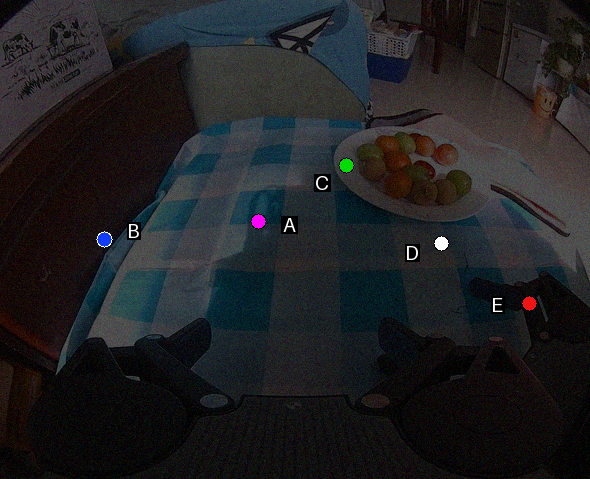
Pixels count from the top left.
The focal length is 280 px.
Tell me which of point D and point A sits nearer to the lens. point D
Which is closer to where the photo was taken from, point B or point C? point B
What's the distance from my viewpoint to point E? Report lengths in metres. approximately 0.144 m
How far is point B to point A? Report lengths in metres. approximately 0.177 m
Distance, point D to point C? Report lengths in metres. approximately 0.146 m
